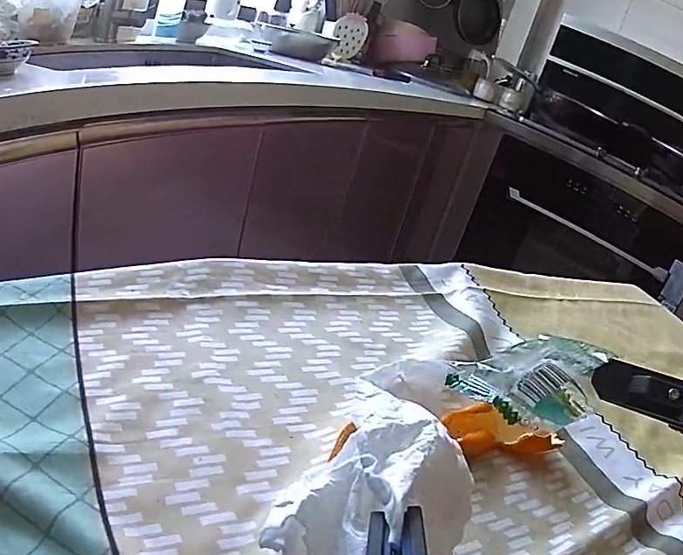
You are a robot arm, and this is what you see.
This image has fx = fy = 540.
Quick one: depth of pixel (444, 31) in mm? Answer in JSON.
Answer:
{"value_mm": 1992}
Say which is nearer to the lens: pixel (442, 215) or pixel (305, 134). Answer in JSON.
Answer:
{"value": "pixel (305, 134)"}
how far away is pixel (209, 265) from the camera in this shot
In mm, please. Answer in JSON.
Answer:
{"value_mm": 389}
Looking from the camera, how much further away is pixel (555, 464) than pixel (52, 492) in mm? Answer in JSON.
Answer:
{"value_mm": 109}
